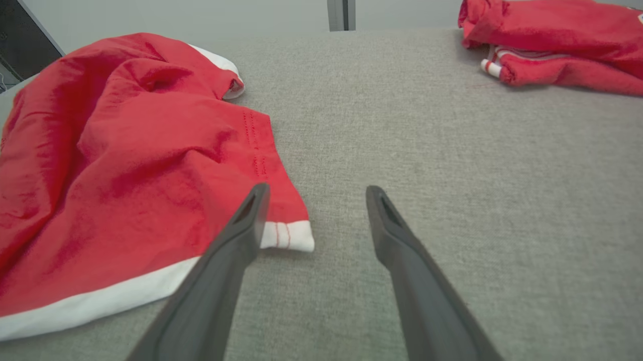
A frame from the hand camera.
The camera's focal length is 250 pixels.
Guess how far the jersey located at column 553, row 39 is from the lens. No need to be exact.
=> Approximately 18 cm
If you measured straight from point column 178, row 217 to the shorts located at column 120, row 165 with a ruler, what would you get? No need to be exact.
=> Approximately 4 cm
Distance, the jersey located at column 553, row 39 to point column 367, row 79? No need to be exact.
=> Approximately 15 cm
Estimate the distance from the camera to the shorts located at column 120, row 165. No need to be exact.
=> Approximately 14 cm
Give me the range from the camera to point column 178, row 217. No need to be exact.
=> Approximately 14 cm
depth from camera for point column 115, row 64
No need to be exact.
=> Approximately 20 cm
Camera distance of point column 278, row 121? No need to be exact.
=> Approximately 19 cm
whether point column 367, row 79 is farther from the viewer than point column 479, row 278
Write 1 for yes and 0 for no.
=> 1
